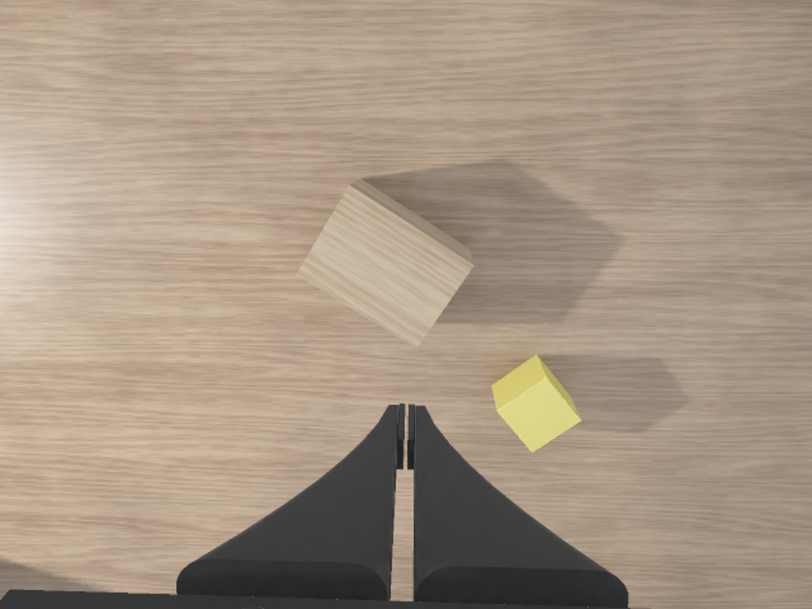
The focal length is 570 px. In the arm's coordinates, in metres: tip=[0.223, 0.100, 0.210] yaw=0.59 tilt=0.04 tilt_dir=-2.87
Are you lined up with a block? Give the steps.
Block: pixel (386, 263)
Going straight down, the gripper lands at: (420, 290)
Offset right in the picture: about -0.014 m
Offset up in the picture: about 0.011 m
Picture right, in the arm's axes = (cos(yaw), sin(yaw)) = (cos(0.59), sin(0.59)) = (0.831, 0.556)
Picture up, in the arm's axes = (-sin(yaw), cos(yaw)) = (-0.556, 0.831)
Move = offset right * picture right + offset up * picture up = -0.014 * (0.831, 0.556) + 0.011 * (-0.556, 0.831) = (-0.018, 0.001) m
New position = tip + move = (0.223, 0.100) + (-0.018, 0.001) = (0.205, 0.101) m
Length of the move = sqrt((-0.018)^2 + 0.001^2) = 0.018 m
Lined up (within 0.02 m)? 0.018 < 0.02, so yes
